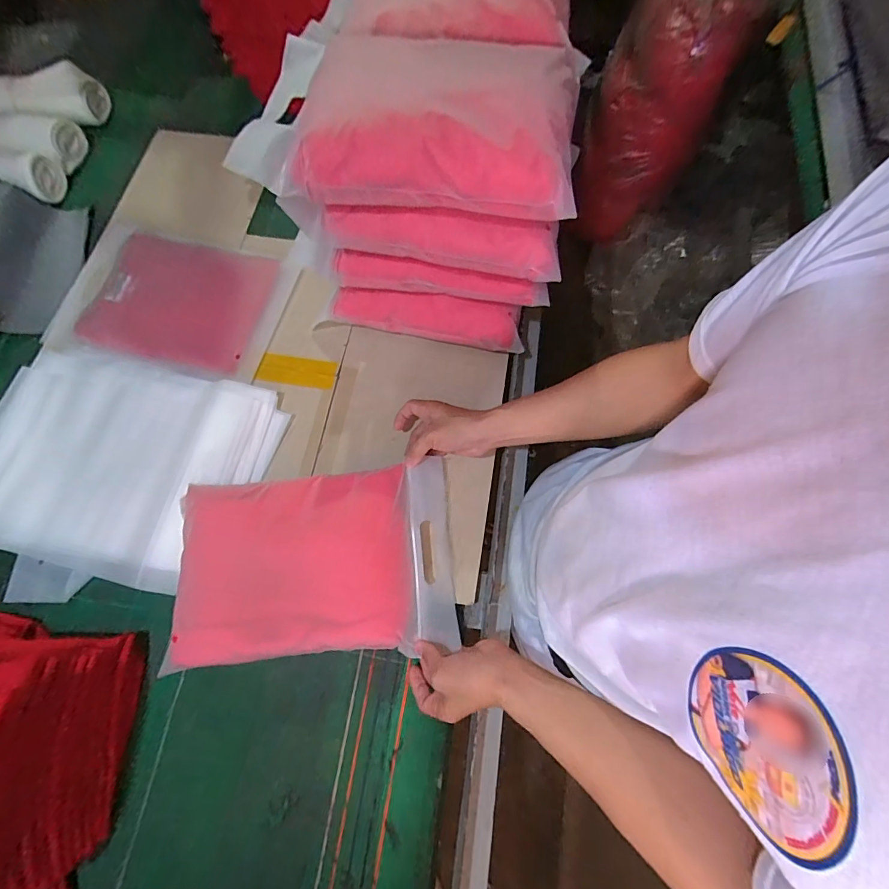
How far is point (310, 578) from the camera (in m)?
0.471
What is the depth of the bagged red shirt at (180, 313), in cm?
65.4
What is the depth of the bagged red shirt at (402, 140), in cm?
41.4
